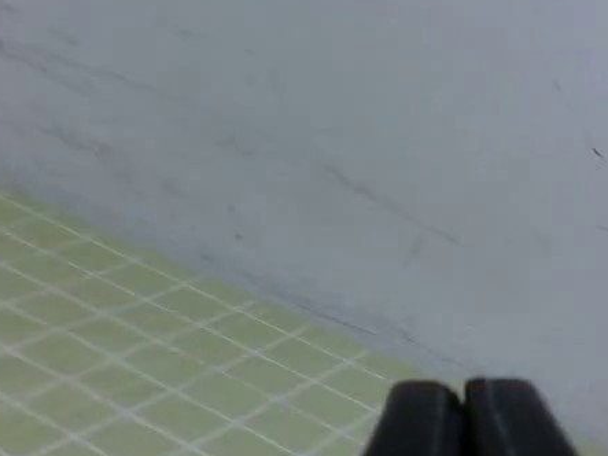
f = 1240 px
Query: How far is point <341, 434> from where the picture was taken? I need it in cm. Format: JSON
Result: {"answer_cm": 78.2}
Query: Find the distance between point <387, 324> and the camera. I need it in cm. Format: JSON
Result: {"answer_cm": 82.8}
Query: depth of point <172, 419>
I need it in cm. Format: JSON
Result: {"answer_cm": 77.2}
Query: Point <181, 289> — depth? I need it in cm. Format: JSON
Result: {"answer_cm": 95.7}
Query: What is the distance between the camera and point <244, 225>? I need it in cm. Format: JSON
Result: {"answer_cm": 88.1}
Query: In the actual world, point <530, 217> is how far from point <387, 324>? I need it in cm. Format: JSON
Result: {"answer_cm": 13.6}
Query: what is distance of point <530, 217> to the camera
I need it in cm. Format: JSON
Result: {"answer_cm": 74.4}
